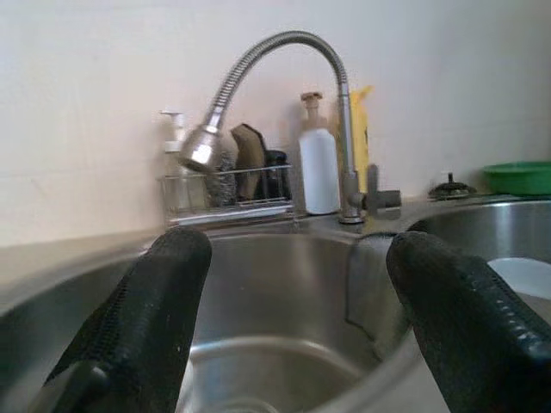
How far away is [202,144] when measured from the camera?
346 mm

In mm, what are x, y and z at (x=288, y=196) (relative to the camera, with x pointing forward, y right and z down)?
(553, 16, -15)

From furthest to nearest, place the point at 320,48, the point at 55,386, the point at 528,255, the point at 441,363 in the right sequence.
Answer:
the point at 528,255 → the point at 320,48 → the point at 441,363 → the point at 55,386

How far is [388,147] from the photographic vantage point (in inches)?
24.37

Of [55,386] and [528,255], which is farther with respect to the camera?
[528,255]

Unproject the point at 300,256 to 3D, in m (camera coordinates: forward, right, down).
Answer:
(0.492, 0.032, 0.072)

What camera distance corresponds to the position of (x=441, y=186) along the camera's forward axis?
24.17 inches

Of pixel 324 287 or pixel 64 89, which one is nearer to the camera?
pixel 324 287

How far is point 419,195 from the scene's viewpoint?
2.105 feet

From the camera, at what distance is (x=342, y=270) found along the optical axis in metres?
0.433

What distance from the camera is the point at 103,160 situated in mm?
569

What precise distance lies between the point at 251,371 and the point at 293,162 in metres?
0.329

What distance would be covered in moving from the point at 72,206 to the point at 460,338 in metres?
0.630

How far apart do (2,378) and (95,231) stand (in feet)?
1.026

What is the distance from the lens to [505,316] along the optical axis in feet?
0.201

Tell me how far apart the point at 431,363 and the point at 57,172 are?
0.630m

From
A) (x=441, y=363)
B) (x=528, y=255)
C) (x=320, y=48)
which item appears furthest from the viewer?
(x=528, y=255)

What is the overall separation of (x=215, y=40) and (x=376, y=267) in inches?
17.36

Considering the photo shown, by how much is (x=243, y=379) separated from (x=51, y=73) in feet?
1.774

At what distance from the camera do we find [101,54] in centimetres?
54.7

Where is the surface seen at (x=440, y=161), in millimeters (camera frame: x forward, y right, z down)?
(641, 299, -82)

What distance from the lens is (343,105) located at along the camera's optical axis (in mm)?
483

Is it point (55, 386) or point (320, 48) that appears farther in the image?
point (320, 48)
